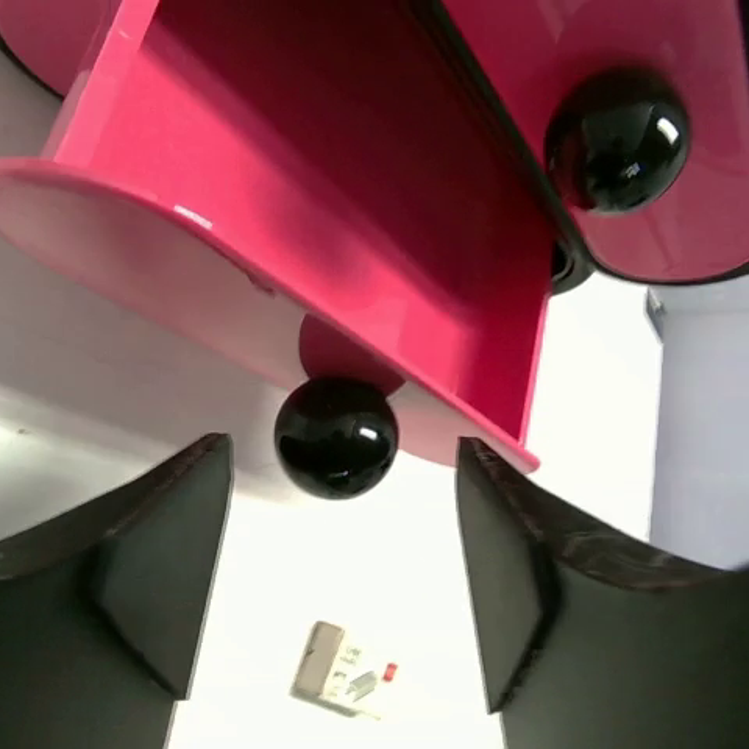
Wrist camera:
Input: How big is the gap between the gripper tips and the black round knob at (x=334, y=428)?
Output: Approximately 11 mm
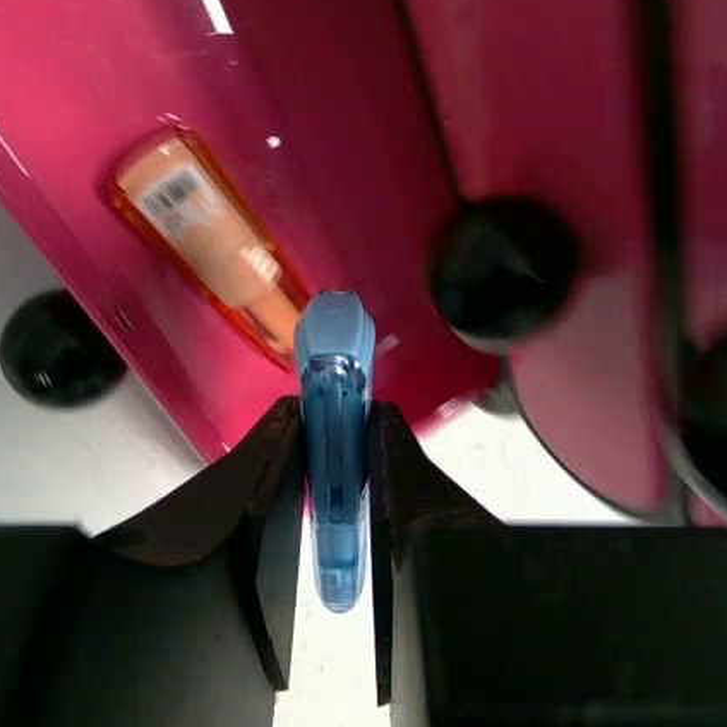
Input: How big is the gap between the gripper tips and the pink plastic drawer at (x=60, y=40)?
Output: Approximately 109 mm
